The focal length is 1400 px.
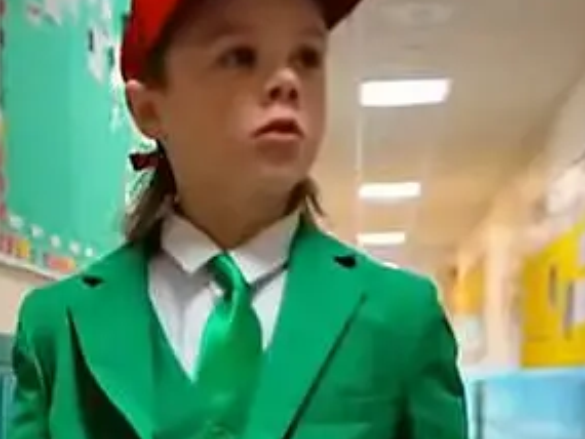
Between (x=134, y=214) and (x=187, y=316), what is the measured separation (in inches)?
4.1

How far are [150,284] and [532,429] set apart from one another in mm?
6622

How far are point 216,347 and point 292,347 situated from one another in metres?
0.04

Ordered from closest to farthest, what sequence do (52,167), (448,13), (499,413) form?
(52,167), (448,13), (499,413)

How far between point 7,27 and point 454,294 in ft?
37.0

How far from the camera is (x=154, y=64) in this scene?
34.7 inches

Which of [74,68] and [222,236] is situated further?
[74,68]

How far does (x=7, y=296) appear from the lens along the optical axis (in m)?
1.69

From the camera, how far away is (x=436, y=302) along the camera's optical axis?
0.86 meters

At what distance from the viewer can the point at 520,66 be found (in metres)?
6.10

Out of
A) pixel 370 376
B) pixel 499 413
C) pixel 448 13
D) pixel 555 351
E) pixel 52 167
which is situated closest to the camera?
pixel 370 376

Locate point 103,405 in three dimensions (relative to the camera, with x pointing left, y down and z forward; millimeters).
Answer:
(110, 108, 811)

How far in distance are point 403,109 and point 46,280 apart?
4976mm

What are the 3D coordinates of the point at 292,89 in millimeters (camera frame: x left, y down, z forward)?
(0, -79, 849)

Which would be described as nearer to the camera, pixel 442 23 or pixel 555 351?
pixel 442 23

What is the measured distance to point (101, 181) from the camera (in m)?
2.31

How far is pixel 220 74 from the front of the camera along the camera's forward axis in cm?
85

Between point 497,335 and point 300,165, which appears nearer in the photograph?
point 300,165

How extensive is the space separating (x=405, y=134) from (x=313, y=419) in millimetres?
6654

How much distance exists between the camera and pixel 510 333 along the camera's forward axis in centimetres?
887

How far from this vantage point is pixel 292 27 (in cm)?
86

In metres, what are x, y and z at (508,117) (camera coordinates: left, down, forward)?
(-1.11, -0.52, 7.27)

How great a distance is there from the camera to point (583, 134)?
640cm
